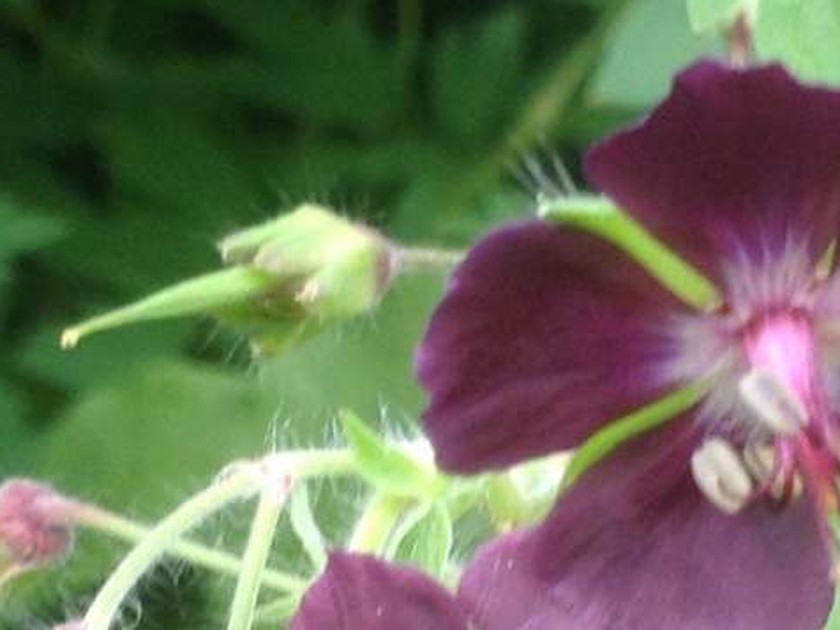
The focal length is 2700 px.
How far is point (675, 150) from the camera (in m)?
0.10
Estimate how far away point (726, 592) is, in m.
0.11
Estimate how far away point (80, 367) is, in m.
0.20
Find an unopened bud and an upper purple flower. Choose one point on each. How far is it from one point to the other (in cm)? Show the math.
Unopened bud: pixel (274, 283), depth ≈ 11.4 cm
Upper purple flower: pixel (777, 353), depth ≈ 11.2 cm
Offset across the image ≈ 2.1 cm
Depth offset = 11.4 − 11.2 = 0.2 cm
Distance = √(offset across the image² + depth offset²) = √(2.1² + 0.2²) = 2.1 cm
